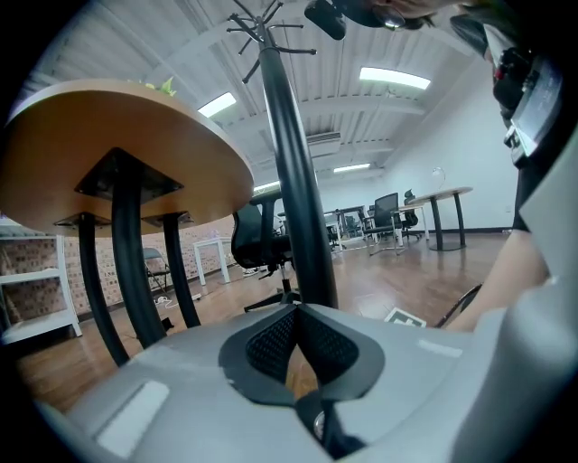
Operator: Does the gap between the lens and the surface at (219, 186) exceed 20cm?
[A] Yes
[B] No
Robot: [A]
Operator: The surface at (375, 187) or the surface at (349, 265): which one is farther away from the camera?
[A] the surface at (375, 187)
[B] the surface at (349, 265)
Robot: [A]
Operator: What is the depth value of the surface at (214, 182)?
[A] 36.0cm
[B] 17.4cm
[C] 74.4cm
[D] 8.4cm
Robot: [A]
